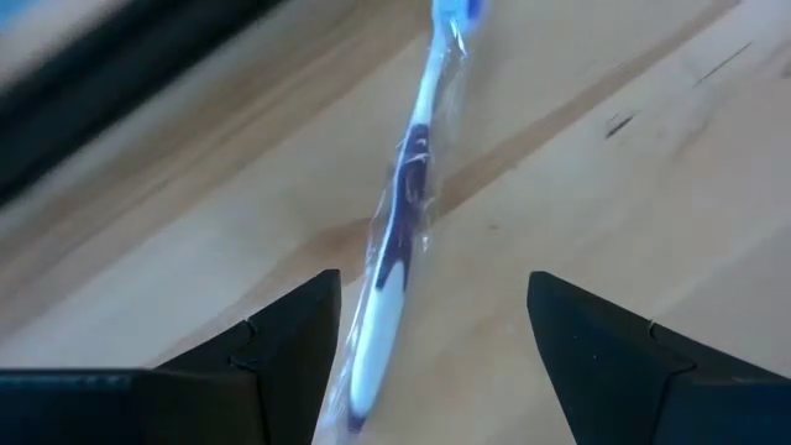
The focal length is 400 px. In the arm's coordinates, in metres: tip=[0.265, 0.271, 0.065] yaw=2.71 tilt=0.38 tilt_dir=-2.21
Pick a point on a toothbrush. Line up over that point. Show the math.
Toothbrush: pixel (413, 177)
Going straight down, the gripper lands at: (415, 277)
Offset right in the image: about -0.002 m
Offset up in the image: about 0.038 m
Image right, in the arm's axes = (cos(yaw), sin(yaw)) = (cos(2.71), sin(2.71)) = (-0.908, 0.418)
Image up, in the arm's axes = (-sin(yaw), cos(yaw)) = (-0.418, -0.908)
Move = offset right * image right + offset up * image up = -0.002 * (-0.908, 0.418) + 0.038 * (-0.418, -0.908) = (-0.014, -0.035) m
New position = tip + move = (0.265, 0.271) + (-0.014, -0.035) = (0.251, 0.236) m
Distance to move = sqrt((-0.014)^2 + (-0.035)^2) = 0.038 m
Lined up already (within 0.02 m)? 0.038 >= 0.02, so no
